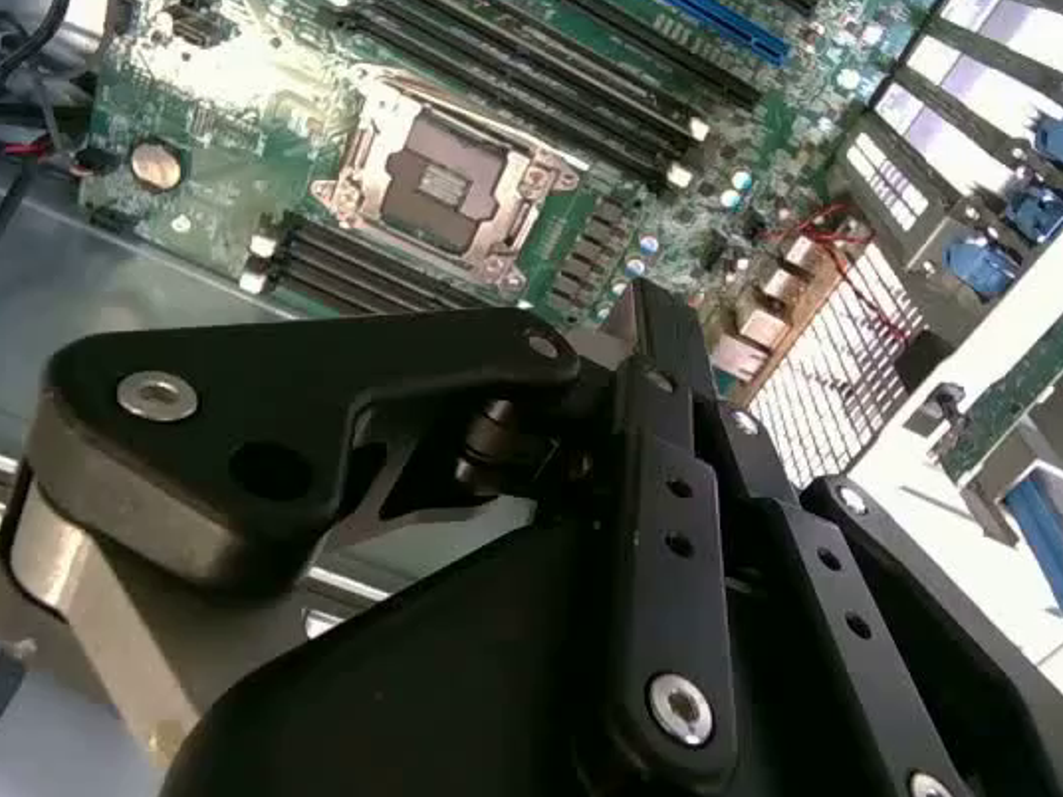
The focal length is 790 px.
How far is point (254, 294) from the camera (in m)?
0.367
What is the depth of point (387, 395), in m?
0.086
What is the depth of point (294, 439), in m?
0.073
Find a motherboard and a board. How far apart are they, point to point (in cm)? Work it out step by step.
Motherboard: pixel (534, 92), depth ≈ 31.8 cm
Board: pixel (256, 108), depth ≈ 32.5 cm
Gap across the image ≈ 11.7 cm
Depth gap = 32.5 - 31.8 = 0.7 cm
Total distance = sqrt(gap across the image^2 + depth gap^2) = sqrt(11.7^2 + 0.7^2) = 11.7 cm
